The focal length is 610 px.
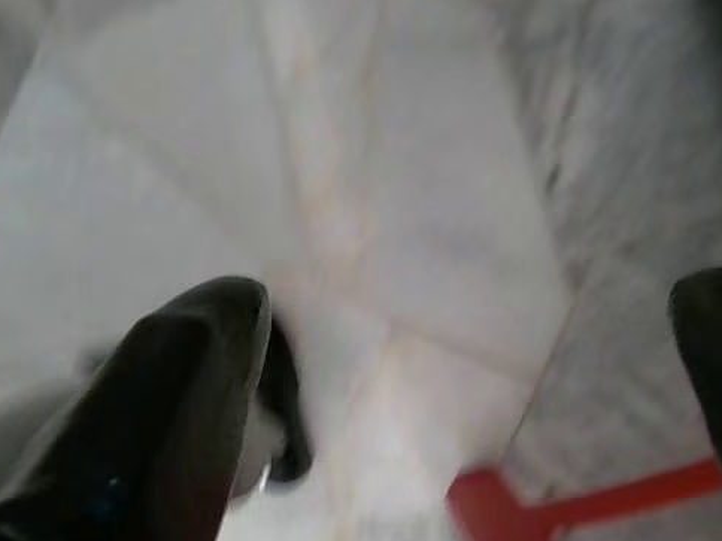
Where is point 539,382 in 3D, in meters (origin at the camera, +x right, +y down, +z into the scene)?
(0.197, 0.123, 0.654)

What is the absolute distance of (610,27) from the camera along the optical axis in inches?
25.56

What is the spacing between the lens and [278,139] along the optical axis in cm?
65.7

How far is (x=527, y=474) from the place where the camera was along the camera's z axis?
0.657 metres

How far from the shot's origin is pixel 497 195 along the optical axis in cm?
65.3

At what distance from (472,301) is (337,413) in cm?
19.2

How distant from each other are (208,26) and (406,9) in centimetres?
21.4

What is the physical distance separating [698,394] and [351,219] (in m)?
0.574

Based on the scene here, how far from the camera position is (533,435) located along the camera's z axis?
65.5 cm

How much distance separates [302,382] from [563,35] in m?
0.476

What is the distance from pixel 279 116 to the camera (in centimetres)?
65.6

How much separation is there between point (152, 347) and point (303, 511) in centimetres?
65.0

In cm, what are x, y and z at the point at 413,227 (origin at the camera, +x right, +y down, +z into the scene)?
(5.9, -4.7, 65.5)

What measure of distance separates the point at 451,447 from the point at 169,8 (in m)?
0.565

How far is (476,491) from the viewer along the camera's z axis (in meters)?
0.611

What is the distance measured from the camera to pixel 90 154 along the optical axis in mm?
661

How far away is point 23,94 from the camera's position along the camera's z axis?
2.171 feet

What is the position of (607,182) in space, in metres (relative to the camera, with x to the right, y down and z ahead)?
(0.273, -0.097, 0.651)
